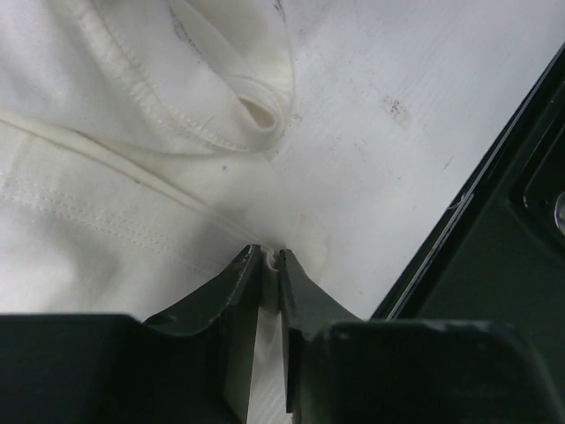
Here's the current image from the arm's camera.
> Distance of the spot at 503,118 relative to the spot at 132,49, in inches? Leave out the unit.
7.8
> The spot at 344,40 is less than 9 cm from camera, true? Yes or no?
no
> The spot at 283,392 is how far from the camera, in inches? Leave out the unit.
6.2
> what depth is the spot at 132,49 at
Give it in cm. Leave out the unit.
11.5
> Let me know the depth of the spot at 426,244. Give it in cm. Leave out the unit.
18.2
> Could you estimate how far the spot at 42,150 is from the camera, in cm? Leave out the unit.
12.1
